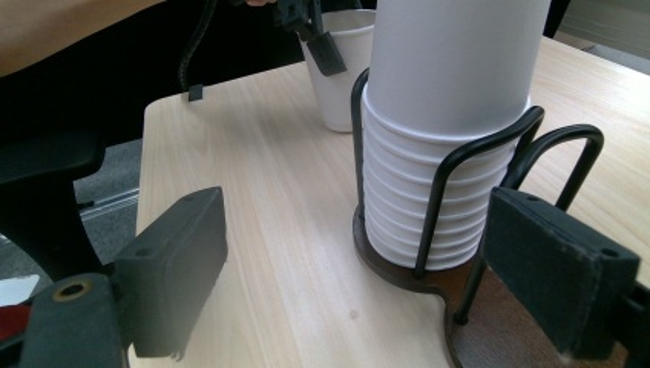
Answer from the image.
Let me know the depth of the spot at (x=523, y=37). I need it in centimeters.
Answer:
It's roughly 13.4 cm from the lens.
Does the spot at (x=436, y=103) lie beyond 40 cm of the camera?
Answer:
No.
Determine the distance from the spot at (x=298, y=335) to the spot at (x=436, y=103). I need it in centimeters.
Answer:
About 16.9 cm.
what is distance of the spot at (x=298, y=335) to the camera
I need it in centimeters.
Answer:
That's 22.1 cm.
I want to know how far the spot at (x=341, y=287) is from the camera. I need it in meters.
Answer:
The spot at (x=341, y=287) sits about 0.243 m away.
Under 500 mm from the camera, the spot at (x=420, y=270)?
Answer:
Yes.
